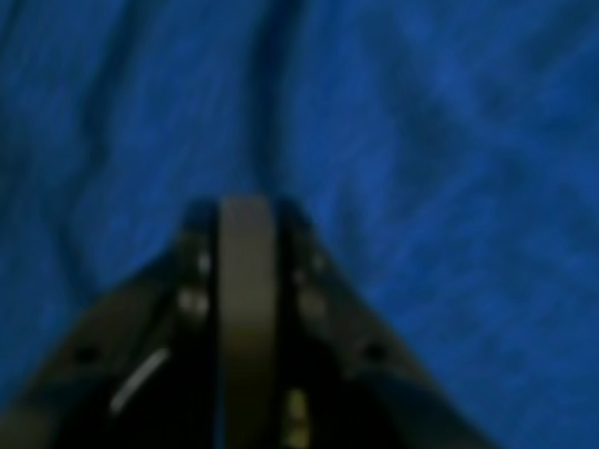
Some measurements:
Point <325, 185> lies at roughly 0.171m from the camera.
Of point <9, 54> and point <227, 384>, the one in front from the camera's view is point <227, 384>.
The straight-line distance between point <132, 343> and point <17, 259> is 0.084m.
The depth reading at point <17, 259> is 0.156m.
